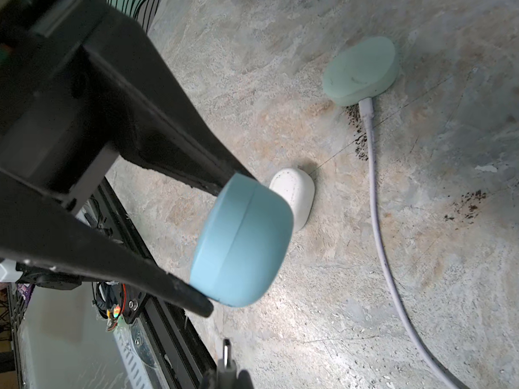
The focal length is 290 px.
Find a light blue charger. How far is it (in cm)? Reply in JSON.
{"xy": [244, 240], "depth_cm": 8.6}
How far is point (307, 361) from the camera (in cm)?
25.9
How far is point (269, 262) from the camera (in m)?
0.088
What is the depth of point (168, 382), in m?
0.366
